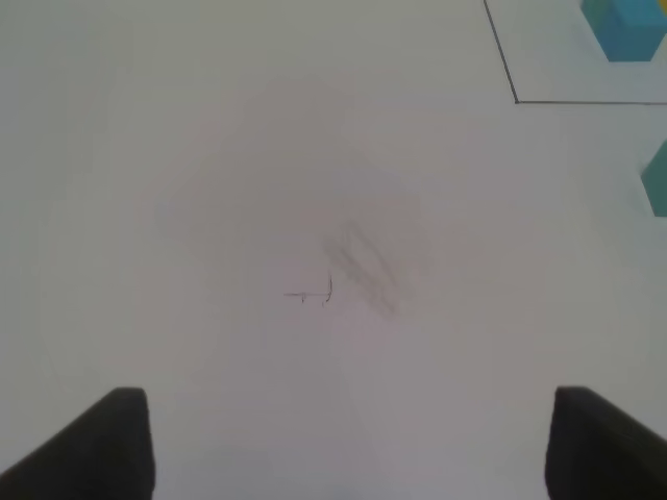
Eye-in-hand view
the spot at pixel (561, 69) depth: 493 mm
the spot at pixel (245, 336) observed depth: 359 mm
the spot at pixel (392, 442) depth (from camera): 328 mm
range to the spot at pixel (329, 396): 341 mm
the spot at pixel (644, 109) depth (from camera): 471 mm
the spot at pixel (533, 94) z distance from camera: 476 mm
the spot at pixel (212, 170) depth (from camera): 428 mm
